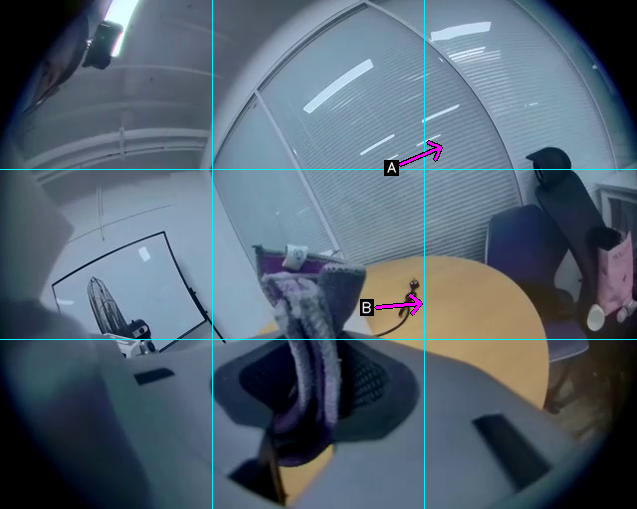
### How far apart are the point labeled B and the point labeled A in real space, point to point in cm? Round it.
70 cm

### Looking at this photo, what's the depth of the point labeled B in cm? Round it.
39 cm

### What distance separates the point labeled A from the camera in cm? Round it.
50 cm

